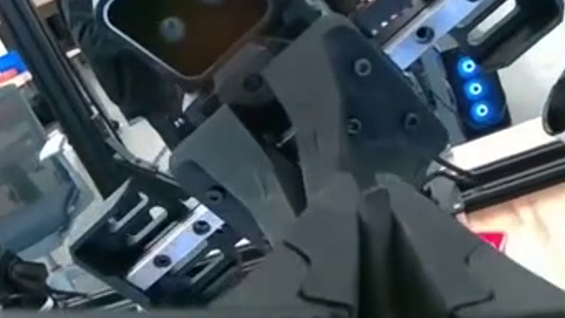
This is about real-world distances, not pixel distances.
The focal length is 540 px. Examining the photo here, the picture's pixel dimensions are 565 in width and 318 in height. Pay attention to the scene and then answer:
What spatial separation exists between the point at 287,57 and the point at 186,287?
0.101 metres

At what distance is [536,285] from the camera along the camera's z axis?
2.50 inches

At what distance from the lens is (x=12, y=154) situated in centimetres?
286.7

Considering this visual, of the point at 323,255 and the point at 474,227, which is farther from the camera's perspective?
the point at 474,227

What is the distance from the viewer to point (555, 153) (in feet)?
2.262

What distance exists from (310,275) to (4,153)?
10.269 feet

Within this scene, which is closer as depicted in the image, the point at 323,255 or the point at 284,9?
the point at 323,255

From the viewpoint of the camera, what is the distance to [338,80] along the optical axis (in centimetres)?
15.0

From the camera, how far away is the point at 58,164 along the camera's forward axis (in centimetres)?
280.0

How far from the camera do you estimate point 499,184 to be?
2.241 ft

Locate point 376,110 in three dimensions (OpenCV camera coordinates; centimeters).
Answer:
(2.9, -1.5, 16.1)

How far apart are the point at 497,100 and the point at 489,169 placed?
1831 mm

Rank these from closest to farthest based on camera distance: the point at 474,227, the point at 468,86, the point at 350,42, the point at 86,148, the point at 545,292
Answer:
1. the point at 545,292
2. the point at 350,42
3. the point at 474,227
4. the point at 86,148
5. the point at 468,86

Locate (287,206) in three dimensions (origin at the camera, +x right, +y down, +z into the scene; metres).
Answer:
(0.002, 0.012, 0.145)

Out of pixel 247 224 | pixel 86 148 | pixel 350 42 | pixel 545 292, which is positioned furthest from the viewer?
pixel 86 148

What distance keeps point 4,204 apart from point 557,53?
3.123m

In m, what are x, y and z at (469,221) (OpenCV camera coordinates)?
(0.237, 0.078, 0.674)

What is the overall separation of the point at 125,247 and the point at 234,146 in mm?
68

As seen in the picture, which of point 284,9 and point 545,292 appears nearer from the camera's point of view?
point 545,292

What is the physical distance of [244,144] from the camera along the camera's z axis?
0.159 meters

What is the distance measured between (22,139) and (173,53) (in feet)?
9.960

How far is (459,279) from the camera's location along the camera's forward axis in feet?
0.216

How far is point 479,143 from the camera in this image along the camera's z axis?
81.8 cm
